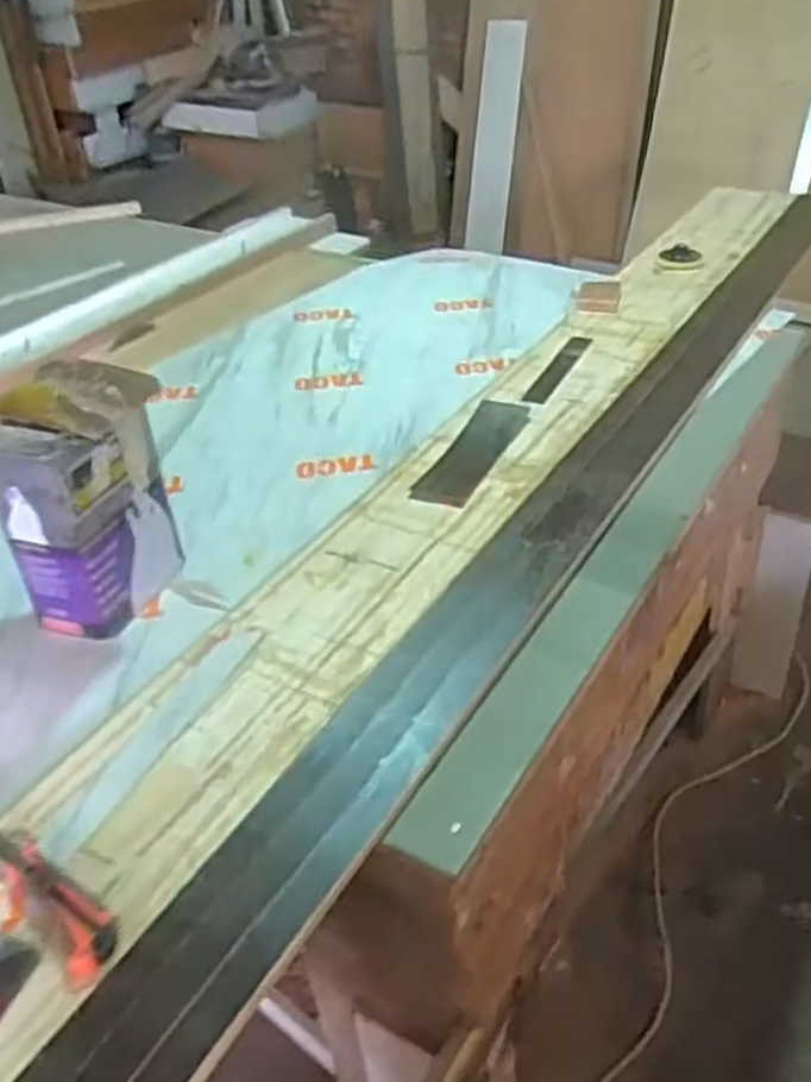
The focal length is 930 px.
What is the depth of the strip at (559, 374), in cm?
152.8
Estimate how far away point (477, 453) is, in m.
1.307
